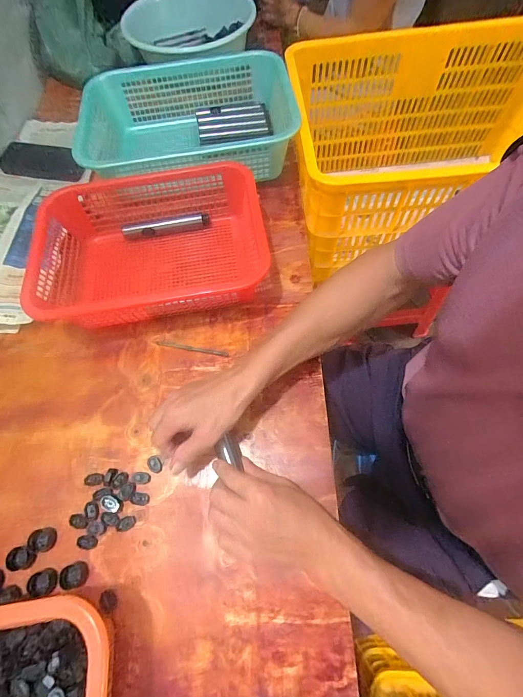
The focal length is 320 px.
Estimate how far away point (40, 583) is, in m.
0.36
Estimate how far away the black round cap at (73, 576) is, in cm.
36.3
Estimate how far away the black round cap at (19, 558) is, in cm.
37.2
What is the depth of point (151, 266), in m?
0.46
